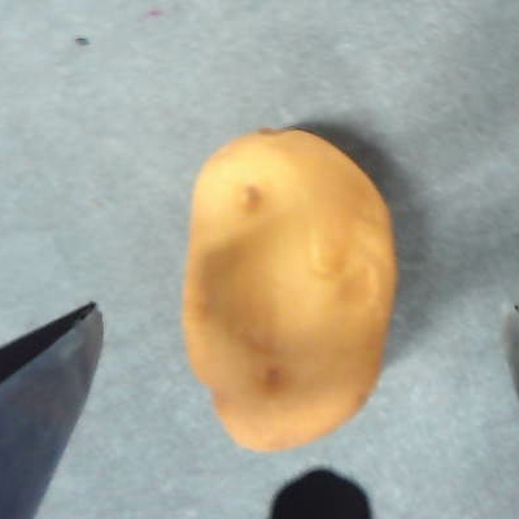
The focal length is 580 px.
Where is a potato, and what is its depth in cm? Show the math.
Position in the image: (291, 266)
Edges: (274, 449), (304, 133)
Apparent size = √((304 - 274)² + (449 - 133)²) = 317 px
Real size ≈ 8.9 cm
Depth = focal length × real size / apparent size = 580 × 8.9 / 317 = 16.3 cm
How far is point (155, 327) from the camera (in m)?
0.209
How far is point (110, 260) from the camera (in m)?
0.205
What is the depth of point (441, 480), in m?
0.220
